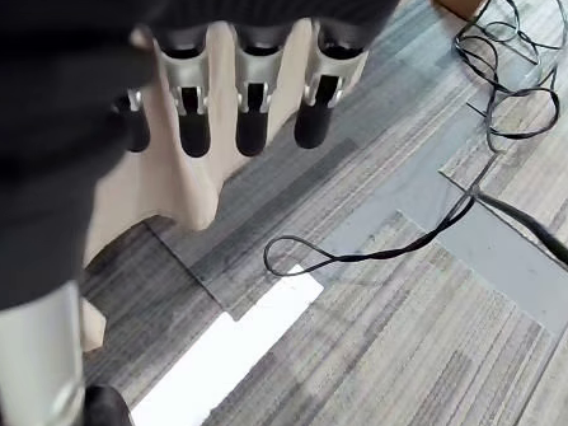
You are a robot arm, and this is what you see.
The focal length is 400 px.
Operator: quick check: point (50, 384) or point (170, 61) closer to cam? Tell me briefly.
Robot: point (50, 384)
Operator: quick check: point (221, 1) or point (132, 309) closer to cam? Tell me briefly.
Robot: point (221, 1)
Operator: quick check: point (395, 224) or point (262, 73) closer to cam? Tell me briefly.
Robot: point (262, 73)
Operator: What's the camera's distance to point (106, 384)? I need it in inches. Roughly is fine. Tell me briefly.
Robot: About 22 inches from the camera.
Operator: Find the real distance, not the image one, between point (221, 1) and point (50, 384). I need it in inches. Roughly is fine. Tell me briefly.
Robot: The distance is about 3 inches.
Operator: In three-dimensional space, how far apart are point (395, 224) and point (106, 384)? I need it in inches. Roughly is fine. Tell me briefly.
Robot: I get 23 inches.
